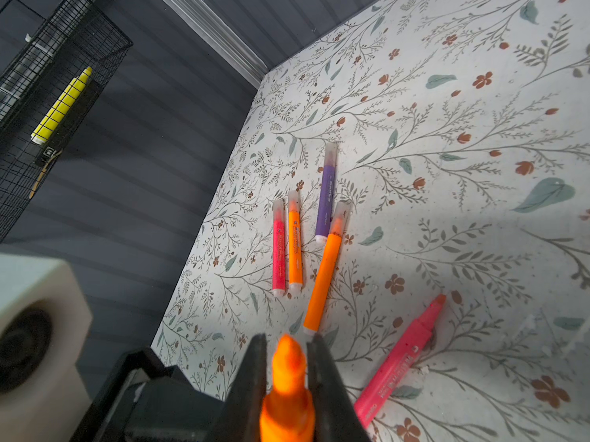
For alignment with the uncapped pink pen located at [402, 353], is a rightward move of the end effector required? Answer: Yes
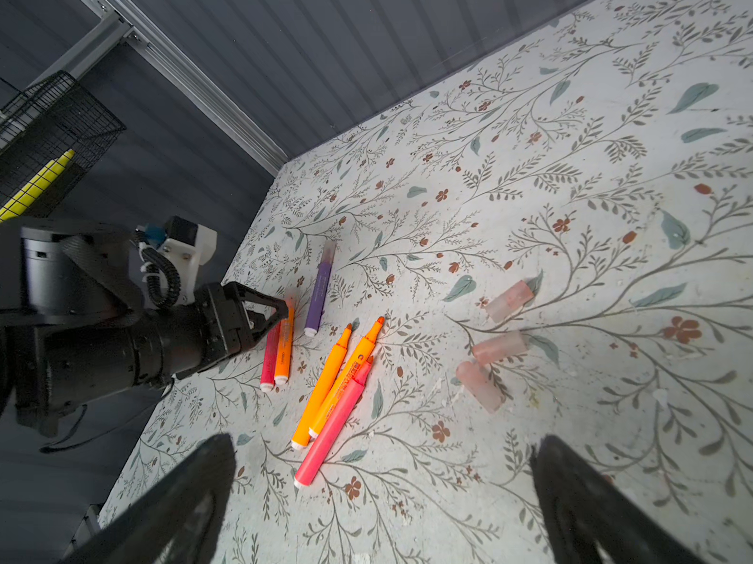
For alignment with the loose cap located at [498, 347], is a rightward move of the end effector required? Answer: Yes
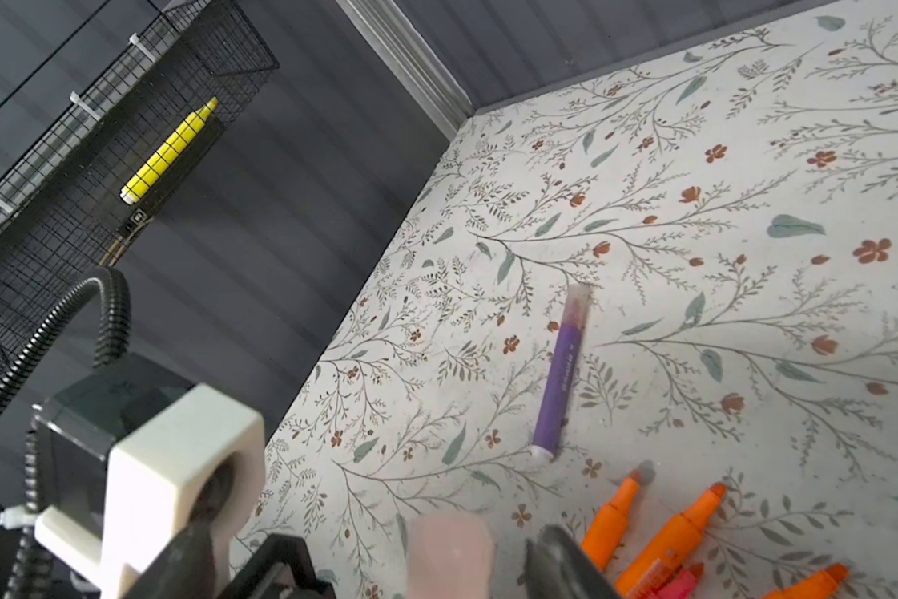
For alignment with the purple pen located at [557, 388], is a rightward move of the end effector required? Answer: Yes
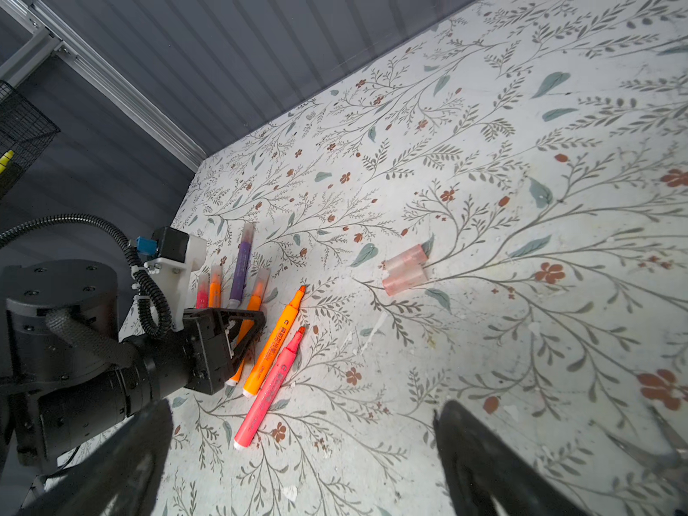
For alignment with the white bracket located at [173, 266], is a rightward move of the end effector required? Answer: No
